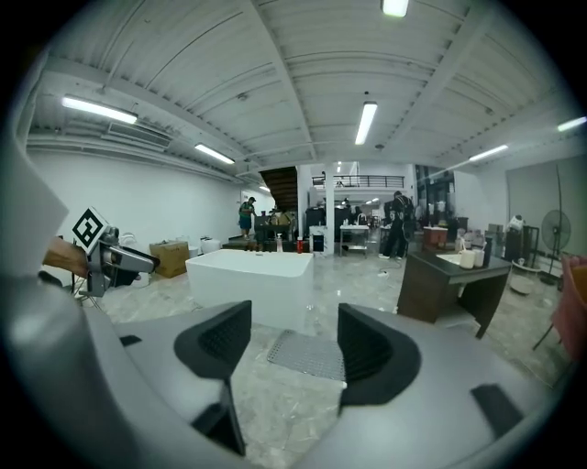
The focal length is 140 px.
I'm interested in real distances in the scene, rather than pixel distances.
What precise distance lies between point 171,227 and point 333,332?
3990mm

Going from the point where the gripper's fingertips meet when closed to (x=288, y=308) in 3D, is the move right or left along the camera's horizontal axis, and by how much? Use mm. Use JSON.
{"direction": "left", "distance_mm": 60}

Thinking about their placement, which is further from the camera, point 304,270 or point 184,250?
point 184,250

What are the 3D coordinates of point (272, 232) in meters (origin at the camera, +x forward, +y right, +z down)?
(4.283, -0.734, -0.110)

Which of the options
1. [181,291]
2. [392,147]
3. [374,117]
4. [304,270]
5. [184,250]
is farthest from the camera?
[392,147]

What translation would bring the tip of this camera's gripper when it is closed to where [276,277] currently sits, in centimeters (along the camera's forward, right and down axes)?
(97.7, -15.2, 28.3)

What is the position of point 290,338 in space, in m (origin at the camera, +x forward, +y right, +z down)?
(1.039, -0.052, 0.899)

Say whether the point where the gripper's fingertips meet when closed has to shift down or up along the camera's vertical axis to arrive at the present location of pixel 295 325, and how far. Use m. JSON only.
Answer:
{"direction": "down", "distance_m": 0.766}

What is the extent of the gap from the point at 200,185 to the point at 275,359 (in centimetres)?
454.2

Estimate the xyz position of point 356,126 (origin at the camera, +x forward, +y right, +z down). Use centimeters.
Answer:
(227.1, 123.9, -225.2)

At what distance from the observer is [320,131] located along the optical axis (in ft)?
8.285

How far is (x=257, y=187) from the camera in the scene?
19.558 ft

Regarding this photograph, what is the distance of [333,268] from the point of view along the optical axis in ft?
8.850

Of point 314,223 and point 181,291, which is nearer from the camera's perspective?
point 181,291

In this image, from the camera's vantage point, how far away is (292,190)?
492.7 centimetres

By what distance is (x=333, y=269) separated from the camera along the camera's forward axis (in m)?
2.639

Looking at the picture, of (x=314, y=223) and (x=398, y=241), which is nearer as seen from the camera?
(x=398, y=241)

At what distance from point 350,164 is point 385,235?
21.584 feet

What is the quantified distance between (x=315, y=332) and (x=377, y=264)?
2378 mm

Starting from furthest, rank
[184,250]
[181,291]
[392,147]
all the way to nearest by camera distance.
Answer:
[392,147], [184,250], [181,291]

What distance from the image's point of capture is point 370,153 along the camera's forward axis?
3275 mm

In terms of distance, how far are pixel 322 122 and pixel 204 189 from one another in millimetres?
3738

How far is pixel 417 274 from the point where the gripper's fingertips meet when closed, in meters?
1.083

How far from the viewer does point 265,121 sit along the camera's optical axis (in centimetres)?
214.5

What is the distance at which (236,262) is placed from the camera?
145.5cm

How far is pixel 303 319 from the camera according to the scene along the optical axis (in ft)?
3.948

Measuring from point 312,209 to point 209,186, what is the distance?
3.356 m
